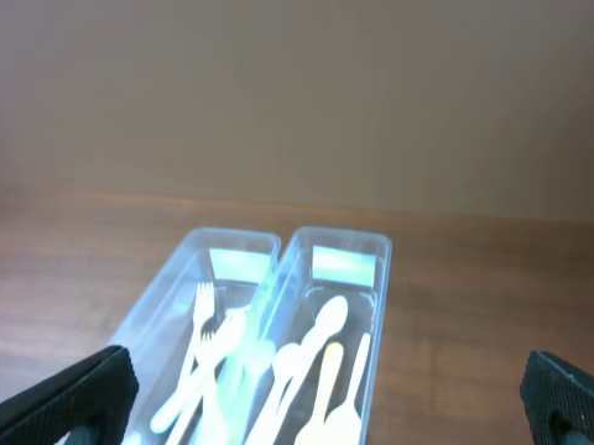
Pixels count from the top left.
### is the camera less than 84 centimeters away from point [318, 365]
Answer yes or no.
Yes

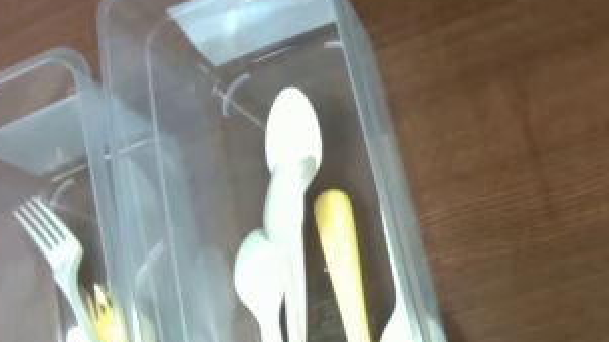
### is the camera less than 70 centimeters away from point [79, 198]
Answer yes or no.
Yes

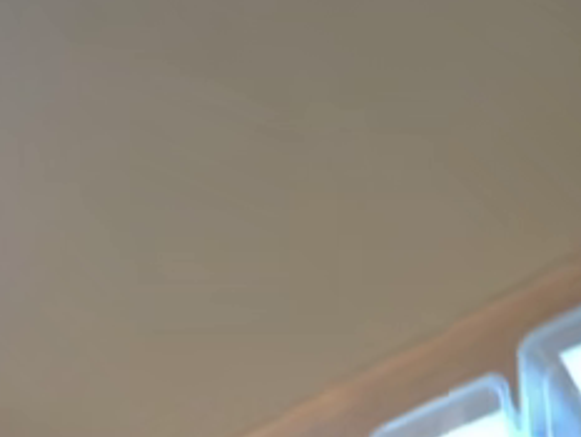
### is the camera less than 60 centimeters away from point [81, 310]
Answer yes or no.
No

